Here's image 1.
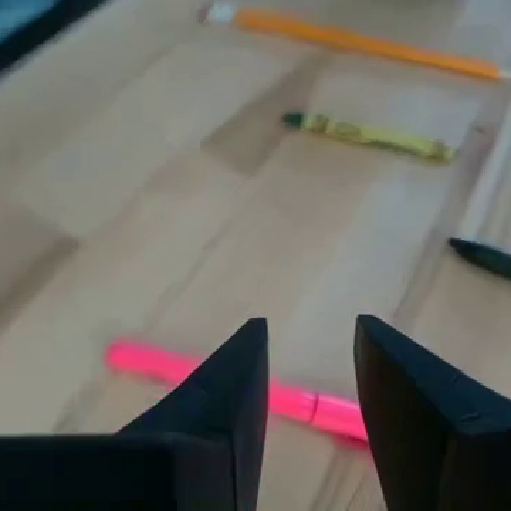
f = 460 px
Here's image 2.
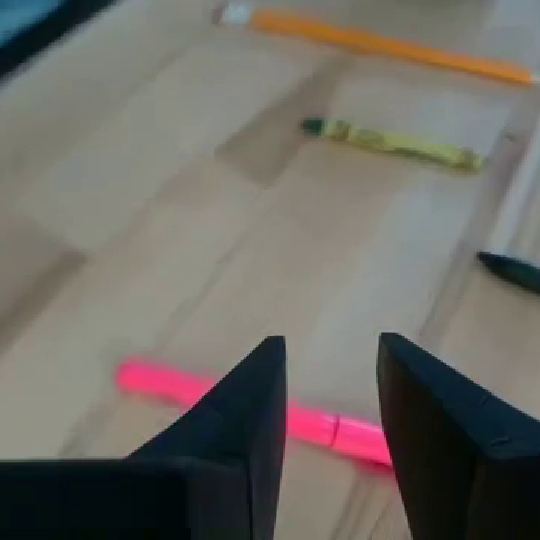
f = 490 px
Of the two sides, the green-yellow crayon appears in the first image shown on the right.
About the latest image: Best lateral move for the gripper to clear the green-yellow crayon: left.
